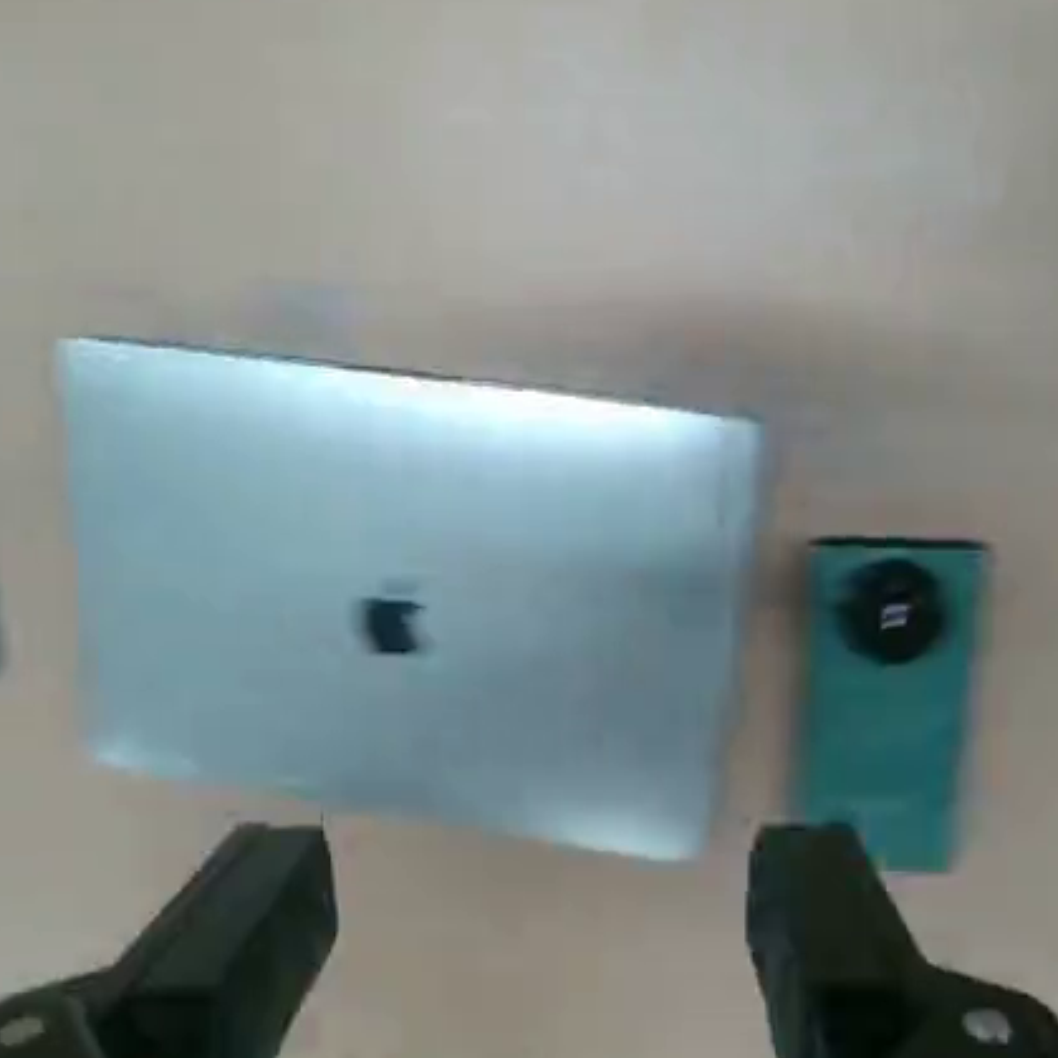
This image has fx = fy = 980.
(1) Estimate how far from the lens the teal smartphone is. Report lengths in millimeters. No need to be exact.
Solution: ~402 millimeters
